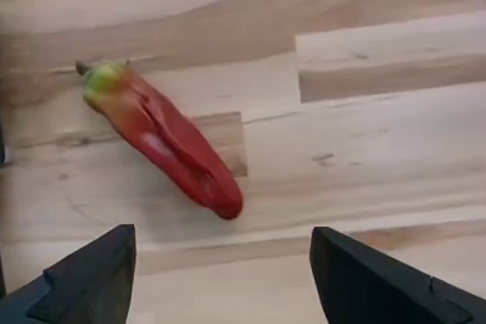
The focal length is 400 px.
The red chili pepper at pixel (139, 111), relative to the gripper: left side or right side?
left
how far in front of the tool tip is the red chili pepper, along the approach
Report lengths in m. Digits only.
0.14
